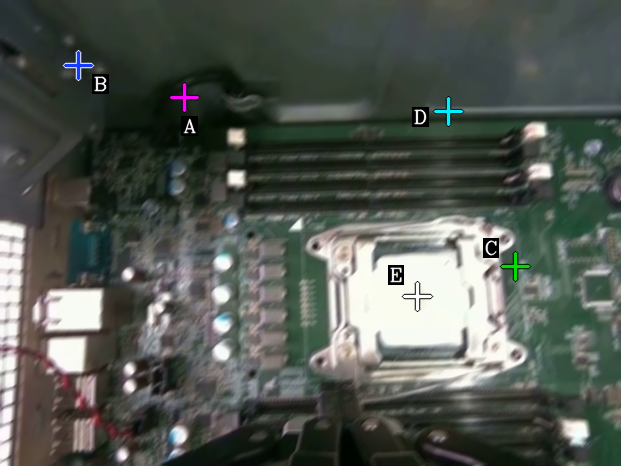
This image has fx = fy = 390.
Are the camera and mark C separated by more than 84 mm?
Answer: Yes.
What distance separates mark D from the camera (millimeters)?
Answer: 192
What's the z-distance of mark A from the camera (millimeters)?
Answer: 171
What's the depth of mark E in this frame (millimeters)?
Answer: 179
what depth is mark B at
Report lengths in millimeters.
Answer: 138
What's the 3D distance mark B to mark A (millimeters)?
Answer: 43
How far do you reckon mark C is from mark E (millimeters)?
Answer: 54
